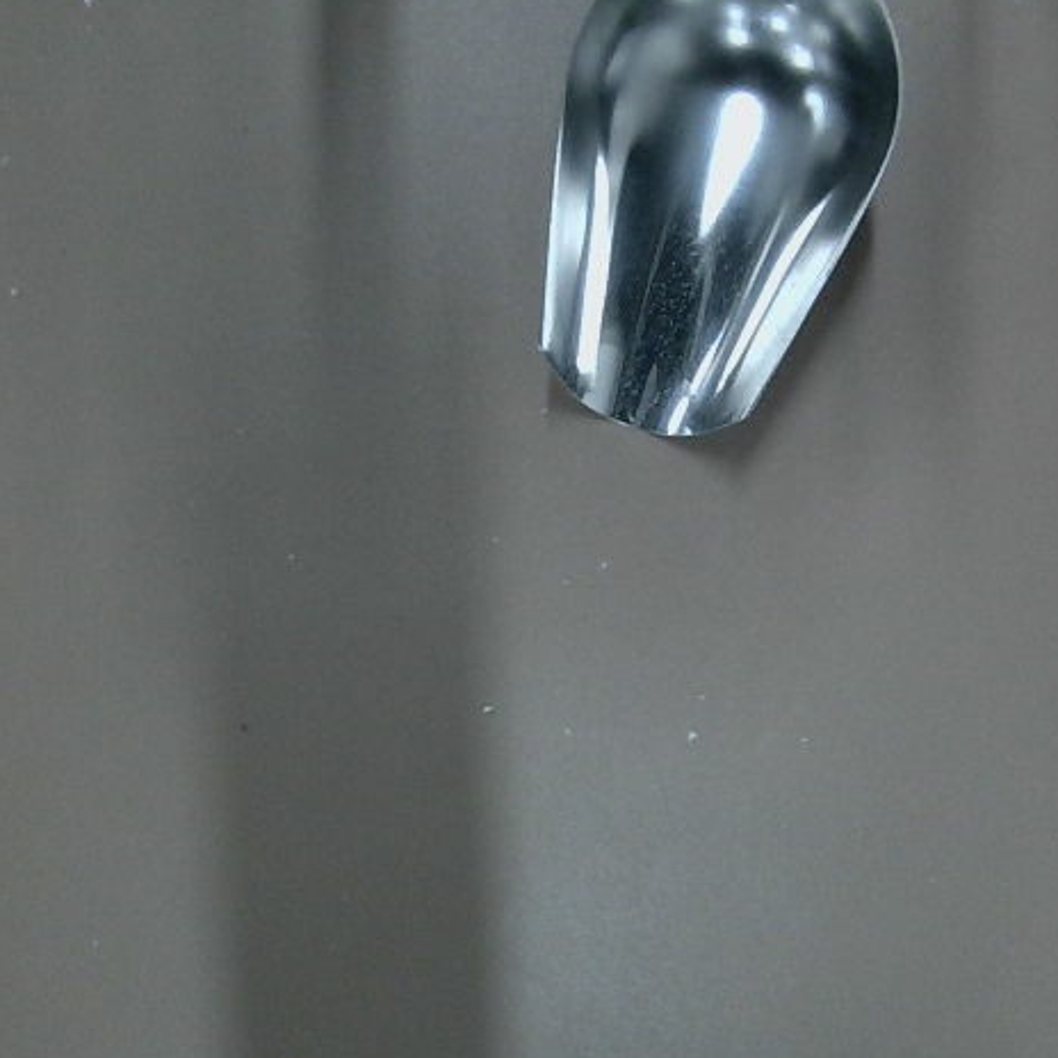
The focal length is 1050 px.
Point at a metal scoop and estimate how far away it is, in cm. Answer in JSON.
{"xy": [733, 94], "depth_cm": 31.0}
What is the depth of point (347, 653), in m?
0.342
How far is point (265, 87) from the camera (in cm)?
33.7
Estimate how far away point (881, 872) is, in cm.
34.5
